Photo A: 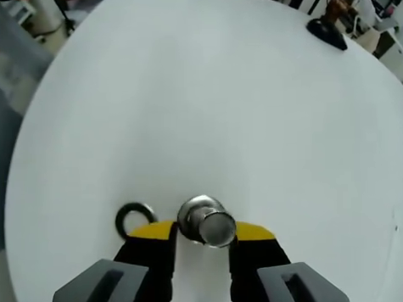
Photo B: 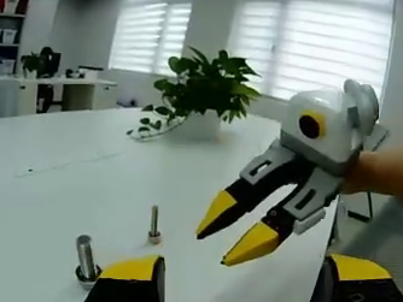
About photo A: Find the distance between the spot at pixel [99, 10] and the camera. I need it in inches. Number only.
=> 8.2
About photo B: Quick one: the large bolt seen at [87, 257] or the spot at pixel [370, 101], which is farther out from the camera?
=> large bolt seen at [87, 257]
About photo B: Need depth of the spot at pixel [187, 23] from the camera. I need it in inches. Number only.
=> 118.6
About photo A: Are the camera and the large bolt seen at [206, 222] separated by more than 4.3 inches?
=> no
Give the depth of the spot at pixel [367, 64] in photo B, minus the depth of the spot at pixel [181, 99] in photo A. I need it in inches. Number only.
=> 68.6
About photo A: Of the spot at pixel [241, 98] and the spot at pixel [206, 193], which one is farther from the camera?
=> spot at pixel [241, 98]
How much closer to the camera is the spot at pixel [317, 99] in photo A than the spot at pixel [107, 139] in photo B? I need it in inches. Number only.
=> 25.3
